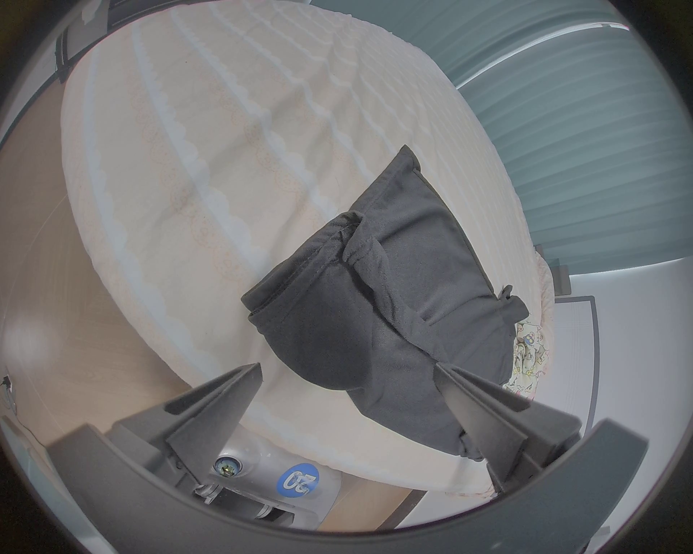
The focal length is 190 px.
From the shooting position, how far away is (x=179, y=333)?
9.7 centimetres

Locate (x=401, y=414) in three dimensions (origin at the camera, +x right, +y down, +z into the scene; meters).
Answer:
(0.061, 0.150, 0.173)

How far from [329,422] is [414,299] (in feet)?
0.489

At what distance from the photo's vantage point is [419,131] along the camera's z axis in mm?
275

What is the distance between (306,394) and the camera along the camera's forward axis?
0.134 meters

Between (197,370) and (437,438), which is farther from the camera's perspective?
(437,438)

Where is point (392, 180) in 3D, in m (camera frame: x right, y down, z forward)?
(0.054, -0.110, 0.196)

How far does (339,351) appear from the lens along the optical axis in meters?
0.138

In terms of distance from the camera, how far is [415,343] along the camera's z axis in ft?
0.557

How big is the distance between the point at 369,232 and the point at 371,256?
0.022m

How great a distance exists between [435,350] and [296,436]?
0.166 m

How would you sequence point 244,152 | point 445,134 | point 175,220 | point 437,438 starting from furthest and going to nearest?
point 445,134
point 437,438
point 244,152
point 175,220

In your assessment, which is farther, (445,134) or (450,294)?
(445,134)

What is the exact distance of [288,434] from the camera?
12.4 cm

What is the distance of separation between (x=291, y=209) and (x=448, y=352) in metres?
0.262

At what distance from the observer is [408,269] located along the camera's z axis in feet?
0.650

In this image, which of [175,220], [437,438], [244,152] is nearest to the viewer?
[175,220]

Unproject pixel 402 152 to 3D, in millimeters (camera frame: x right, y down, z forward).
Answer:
(74, -163, 211)

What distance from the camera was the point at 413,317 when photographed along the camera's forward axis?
174mm

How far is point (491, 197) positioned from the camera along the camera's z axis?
0.454 metres

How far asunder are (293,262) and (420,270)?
0.150 meters

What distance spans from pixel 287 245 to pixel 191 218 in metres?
0.074
